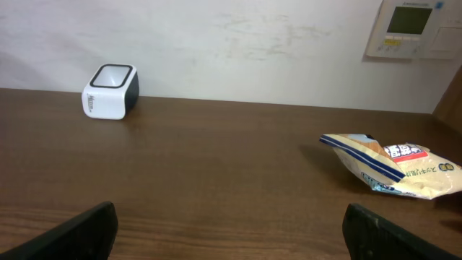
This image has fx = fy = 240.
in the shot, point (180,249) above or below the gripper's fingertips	below
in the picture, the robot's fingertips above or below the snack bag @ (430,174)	below
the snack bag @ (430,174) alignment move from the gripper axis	right by 29.2 centimetres, down by 12.9 centimetres
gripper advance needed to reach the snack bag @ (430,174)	21.0 centimetres
